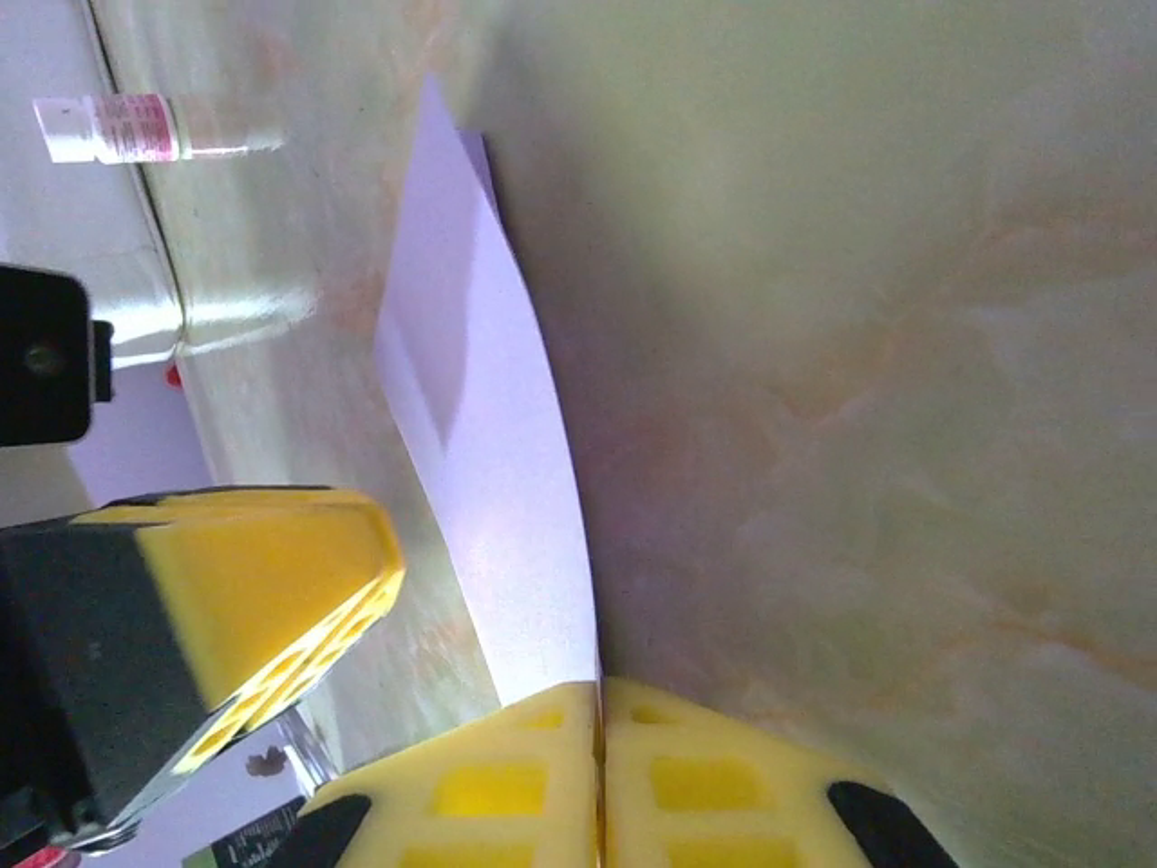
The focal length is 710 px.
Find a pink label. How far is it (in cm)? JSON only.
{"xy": [134, 125], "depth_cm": 31.7}
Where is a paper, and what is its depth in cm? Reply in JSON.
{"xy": [460, 357], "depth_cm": 14.6}
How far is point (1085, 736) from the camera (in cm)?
6.4
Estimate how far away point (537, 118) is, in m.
0.105
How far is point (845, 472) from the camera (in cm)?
7.8
